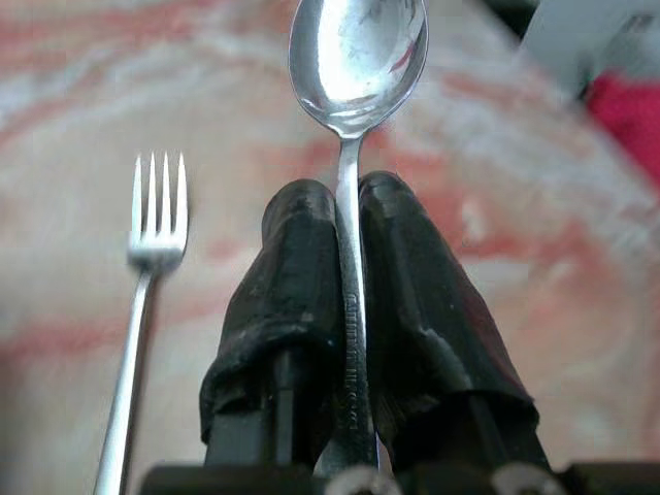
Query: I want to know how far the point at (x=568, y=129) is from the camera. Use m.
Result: It's 0.274 m away.
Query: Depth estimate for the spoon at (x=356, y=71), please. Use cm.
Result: That's 11.5 cm.
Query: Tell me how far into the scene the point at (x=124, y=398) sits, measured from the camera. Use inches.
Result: The depth is 5.2 in.
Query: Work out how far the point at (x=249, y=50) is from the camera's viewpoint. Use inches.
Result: The depth is 12.0 in.
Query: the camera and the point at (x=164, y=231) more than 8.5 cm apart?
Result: Yes
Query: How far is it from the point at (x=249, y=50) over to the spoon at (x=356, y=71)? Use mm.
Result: They're about 222 mm apart.
